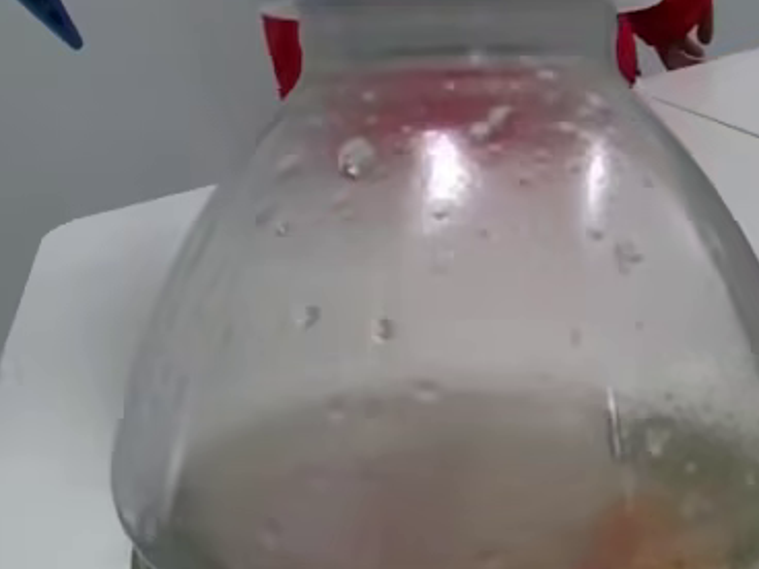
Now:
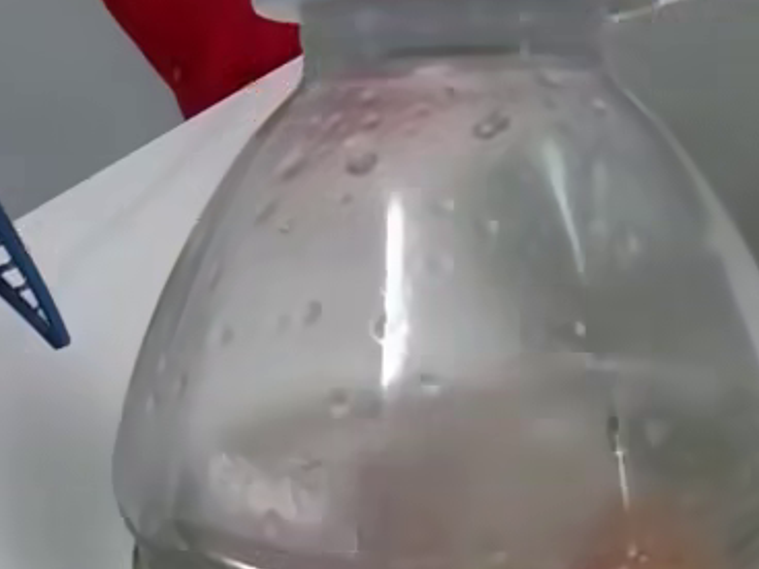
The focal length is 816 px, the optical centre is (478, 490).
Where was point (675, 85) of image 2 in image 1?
out of view
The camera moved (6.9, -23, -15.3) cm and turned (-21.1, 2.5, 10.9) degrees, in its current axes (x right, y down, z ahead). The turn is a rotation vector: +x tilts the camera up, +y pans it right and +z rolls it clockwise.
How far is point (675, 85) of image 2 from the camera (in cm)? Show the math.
Match in image 1: out of view, so can't triangulate
Estimated depth ≈ 36.4 cm
